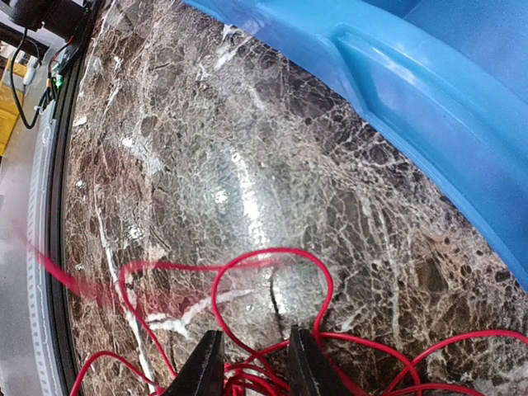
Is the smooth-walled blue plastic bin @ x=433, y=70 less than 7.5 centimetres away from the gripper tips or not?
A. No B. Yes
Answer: A.
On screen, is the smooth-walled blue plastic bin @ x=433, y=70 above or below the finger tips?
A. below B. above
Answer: B.
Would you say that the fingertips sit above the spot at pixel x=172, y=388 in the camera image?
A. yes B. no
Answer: A.
